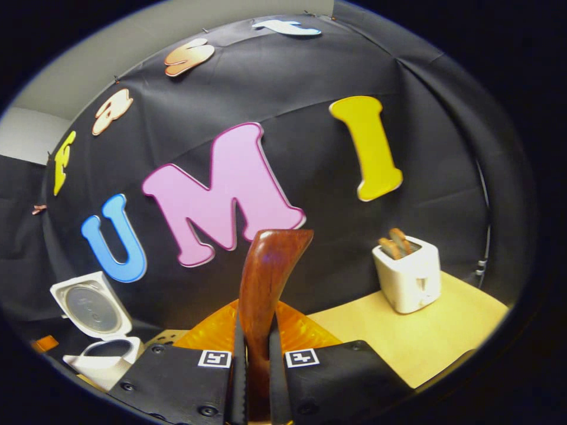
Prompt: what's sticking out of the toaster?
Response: brown slices that look like toast are in the toaster.

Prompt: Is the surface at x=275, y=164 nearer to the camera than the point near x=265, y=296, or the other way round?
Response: point near x=265, y=296

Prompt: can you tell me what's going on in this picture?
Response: a gripper is holding up a reddish-brown wooden-looking object in front of a black cloth with big colorful letters on it, with a white toaster and a white waffle-maker-like appliance on either side.

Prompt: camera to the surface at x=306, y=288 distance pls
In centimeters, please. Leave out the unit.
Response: 50.6

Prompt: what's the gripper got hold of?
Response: a shiny reddish-brown wooden-looking object

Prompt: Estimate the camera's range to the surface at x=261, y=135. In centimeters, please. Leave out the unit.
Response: 40.5

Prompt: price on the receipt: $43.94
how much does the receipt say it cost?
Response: $43.94

